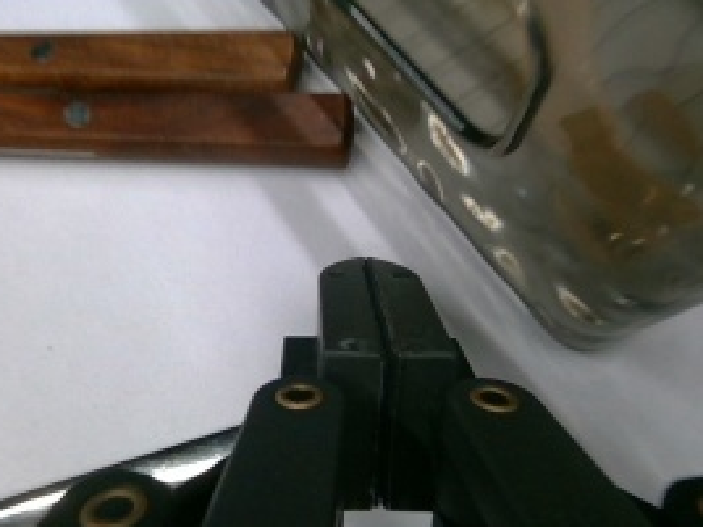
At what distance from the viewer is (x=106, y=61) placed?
4.99 inches

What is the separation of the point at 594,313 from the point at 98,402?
95 millimetres

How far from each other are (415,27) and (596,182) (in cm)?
3.8

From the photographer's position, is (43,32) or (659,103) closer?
(659,103)

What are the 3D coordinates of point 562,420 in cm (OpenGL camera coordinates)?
(3.9, -3.0, -11.1)

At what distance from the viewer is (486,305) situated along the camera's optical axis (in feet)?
0.387

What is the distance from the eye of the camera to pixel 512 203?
3.83 inches

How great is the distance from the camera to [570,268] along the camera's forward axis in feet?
0.312

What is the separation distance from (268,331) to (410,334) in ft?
0.156

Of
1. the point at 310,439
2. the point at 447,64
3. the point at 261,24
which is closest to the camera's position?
the point at 310,439

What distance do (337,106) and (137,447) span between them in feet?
0.266

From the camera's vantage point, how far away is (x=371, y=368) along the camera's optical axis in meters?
0.072

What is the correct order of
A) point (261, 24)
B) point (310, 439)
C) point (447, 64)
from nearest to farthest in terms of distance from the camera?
point (310, 439), point (447, 64), point (261, 24)

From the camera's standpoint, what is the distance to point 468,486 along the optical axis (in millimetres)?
61

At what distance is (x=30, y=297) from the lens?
11.9 cm

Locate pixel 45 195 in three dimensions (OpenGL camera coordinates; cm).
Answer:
(-7.1, 1.6, -12.7)

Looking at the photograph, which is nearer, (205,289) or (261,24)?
(205,289)

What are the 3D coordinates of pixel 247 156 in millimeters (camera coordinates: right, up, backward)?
(-23, 24, -123)

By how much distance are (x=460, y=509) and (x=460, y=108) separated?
0.061m

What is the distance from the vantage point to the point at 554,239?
93 millimetres

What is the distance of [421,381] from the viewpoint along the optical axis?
2.86 inches

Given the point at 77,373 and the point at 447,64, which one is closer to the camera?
the point at 447,64

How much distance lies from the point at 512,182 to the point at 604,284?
0.069ft
